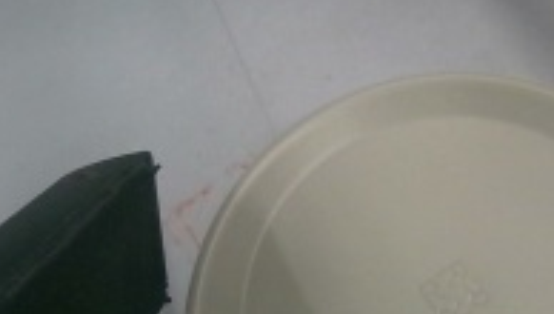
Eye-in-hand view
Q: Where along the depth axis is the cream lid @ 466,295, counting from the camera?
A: 8.8 cm.
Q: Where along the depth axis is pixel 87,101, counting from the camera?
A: 15.3 cm.
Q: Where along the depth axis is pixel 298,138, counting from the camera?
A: 10.7 cm.
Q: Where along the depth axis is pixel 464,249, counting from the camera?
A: 9.1 cm.
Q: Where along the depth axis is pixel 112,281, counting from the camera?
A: 8.1 cm.
